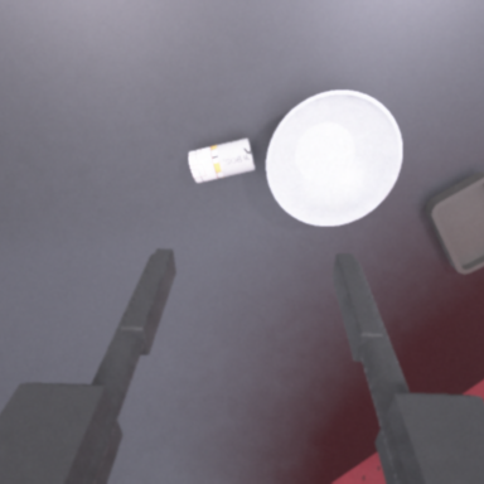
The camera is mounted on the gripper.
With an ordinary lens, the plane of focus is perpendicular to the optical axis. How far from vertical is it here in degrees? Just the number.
63
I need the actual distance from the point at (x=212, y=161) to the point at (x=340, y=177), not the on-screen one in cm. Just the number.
11.5
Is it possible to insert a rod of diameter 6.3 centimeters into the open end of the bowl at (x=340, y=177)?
Yep
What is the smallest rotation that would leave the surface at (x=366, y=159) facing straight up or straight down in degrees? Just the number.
44
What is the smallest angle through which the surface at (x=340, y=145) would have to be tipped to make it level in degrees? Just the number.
0
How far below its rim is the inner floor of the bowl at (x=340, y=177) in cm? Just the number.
3.5
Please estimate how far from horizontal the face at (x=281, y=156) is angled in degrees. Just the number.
49
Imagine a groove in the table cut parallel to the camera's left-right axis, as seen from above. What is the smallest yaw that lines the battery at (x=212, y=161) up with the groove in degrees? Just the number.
14
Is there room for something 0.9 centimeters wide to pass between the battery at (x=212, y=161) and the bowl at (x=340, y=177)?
Yep
